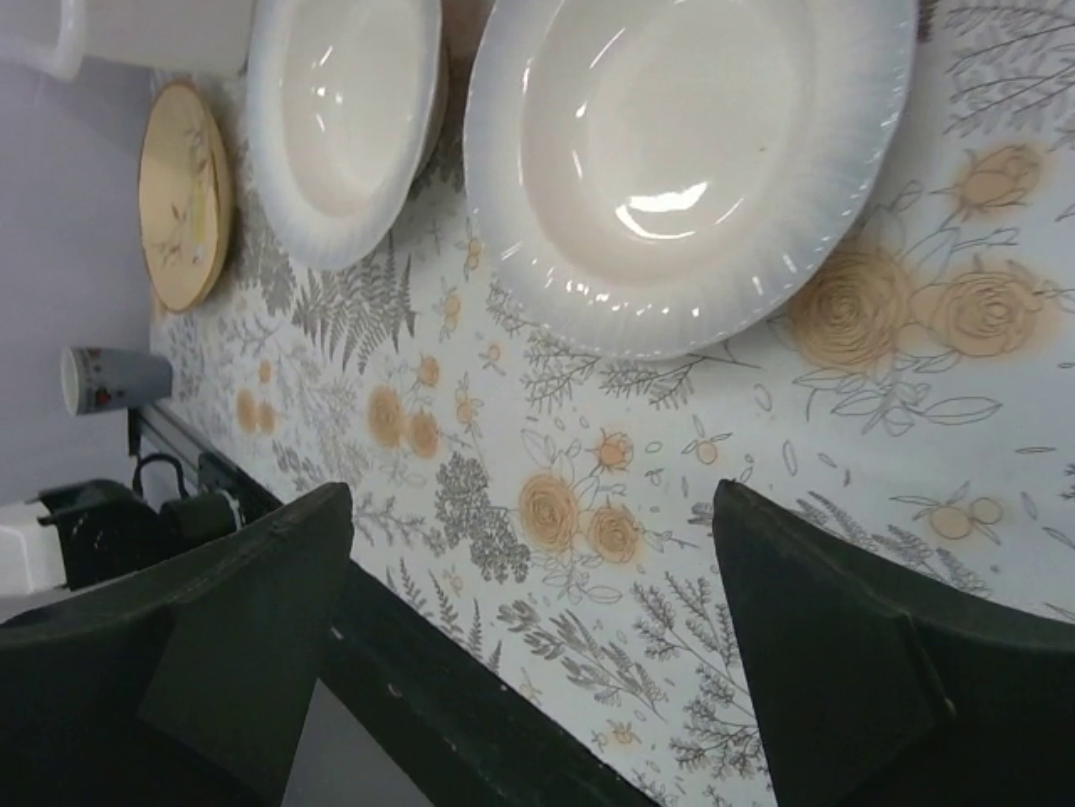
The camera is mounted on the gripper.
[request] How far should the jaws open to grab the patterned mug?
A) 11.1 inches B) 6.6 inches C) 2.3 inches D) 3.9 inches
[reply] C
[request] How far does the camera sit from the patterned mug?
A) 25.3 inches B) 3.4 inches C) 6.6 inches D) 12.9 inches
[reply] A
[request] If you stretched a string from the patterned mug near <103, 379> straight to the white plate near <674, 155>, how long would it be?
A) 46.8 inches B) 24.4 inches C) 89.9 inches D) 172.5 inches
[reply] B
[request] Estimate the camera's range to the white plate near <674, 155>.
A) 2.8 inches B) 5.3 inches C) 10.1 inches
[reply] C
